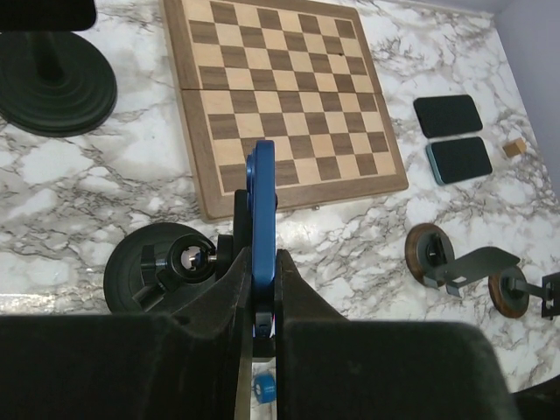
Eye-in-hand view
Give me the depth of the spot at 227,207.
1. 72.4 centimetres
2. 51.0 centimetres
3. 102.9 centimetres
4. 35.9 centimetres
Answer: 4.
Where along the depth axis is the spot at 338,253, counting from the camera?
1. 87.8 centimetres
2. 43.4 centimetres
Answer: 2.
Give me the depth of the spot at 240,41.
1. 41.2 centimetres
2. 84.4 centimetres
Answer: 1.
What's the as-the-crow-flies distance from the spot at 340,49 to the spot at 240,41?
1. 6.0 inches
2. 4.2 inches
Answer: 1.
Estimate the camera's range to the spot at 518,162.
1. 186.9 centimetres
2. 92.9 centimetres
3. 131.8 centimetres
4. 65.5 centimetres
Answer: 4.
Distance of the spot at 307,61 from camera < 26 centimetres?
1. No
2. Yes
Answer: 1.
